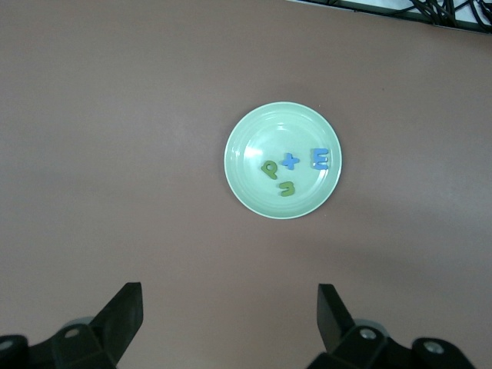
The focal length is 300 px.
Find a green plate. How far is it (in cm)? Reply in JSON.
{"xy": [279, 130], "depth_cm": 52.5}
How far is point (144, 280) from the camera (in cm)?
57.7
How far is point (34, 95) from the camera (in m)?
0.576
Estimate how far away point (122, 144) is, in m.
0.564
